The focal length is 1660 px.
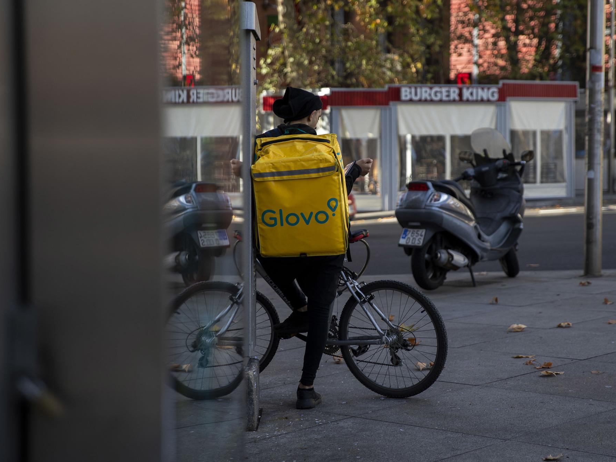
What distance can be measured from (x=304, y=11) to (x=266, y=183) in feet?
141

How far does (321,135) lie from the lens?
8164 mm

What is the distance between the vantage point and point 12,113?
6.06 feet

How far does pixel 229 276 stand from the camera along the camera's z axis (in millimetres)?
3911

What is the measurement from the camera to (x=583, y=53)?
61.6 m

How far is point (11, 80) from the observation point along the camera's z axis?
72.6 inches

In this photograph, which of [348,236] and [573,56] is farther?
[573,56]

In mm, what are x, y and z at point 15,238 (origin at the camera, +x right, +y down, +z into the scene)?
(-326, 8, 1852)

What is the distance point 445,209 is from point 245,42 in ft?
31.5

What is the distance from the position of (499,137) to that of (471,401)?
11.1 m

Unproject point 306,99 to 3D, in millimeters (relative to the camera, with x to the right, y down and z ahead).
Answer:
(-5, -683, 8664)

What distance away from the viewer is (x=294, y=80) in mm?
48503

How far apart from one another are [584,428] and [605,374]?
215cm

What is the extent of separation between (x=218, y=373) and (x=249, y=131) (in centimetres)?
410

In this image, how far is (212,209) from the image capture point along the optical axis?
3163 millimetres

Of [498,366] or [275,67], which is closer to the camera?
[498,366]

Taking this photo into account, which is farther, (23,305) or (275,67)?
(275,67)

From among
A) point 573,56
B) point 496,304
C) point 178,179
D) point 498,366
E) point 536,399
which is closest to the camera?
point 178,179

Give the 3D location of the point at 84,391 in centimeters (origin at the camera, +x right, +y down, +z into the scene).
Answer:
(-26, 19, 192)

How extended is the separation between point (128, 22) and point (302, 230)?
237 inches

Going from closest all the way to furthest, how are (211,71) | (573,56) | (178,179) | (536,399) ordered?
(178,179) → (211,71) → (536,399) → (573,56)

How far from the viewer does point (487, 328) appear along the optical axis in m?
13.3

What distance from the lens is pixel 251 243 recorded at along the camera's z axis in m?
7.82
